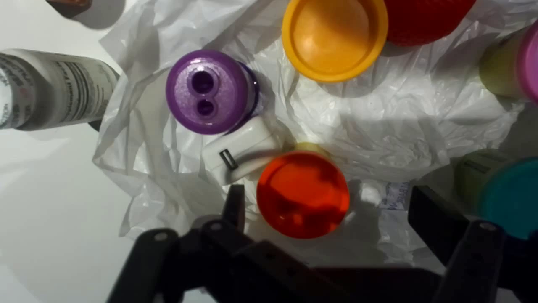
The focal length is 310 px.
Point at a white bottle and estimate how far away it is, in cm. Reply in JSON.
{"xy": [56, 86], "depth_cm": 17.1}
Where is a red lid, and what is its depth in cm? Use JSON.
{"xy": [303, 192], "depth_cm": 17.3}
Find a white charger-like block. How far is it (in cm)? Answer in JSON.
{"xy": [241, 152], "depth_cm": 17.7}
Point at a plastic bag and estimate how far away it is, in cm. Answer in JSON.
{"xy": [413, 115], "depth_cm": 20.0}
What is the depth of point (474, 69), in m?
0.19
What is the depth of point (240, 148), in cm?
17.7
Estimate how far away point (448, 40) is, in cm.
18.8
